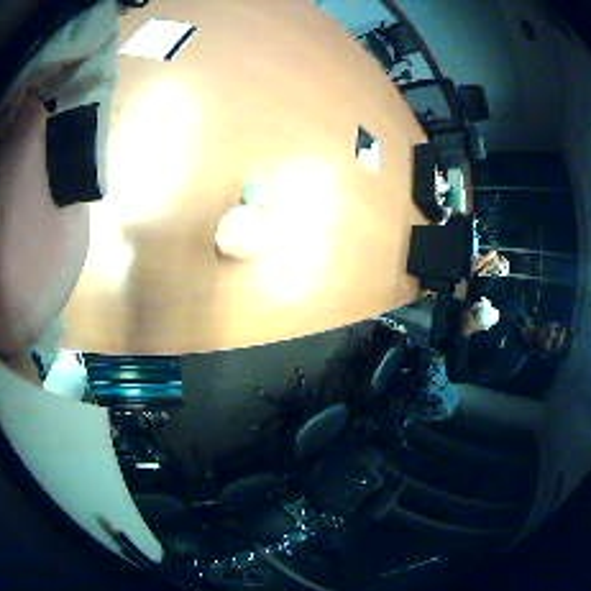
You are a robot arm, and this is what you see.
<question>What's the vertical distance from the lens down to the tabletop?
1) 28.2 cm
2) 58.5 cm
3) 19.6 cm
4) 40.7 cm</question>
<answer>4</answer>
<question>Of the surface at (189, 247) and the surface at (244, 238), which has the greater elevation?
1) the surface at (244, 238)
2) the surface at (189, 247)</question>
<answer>1</answer>
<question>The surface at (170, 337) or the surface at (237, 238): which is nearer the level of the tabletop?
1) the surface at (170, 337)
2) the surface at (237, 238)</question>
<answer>1</answer>
